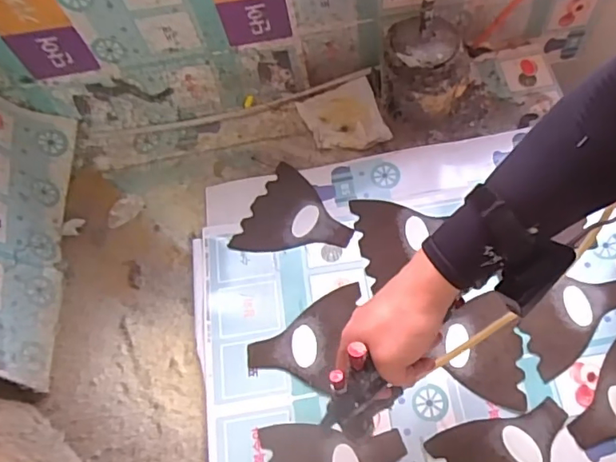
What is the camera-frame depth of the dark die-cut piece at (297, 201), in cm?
67.2
